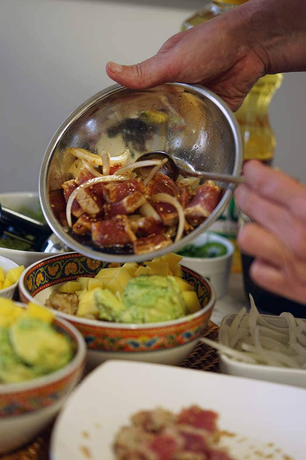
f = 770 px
What is the distance between the camera and the avocado slice at x=44, y=346? [cm] Answer in JSON.
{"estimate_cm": 51.7}
I'm curious how wide the green avocado chunk at x=151, y=300 is. [cm] Answer in JSON.
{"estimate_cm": 4.5}
Tell me how wide the stainless steel bowl at x=130, y=129 is. [cm] Answer in JSON.
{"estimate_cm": 18.4}
Could you tell me how long the small ceramic bowl at x=120, y=334 is in the real world? [cm] Answer in JSON.
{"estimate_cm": 14.3}
Estimate how far from the lens the white bowl at x=213, y=263 is. [cm] Answer in JSON.
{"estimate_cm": 90.3}
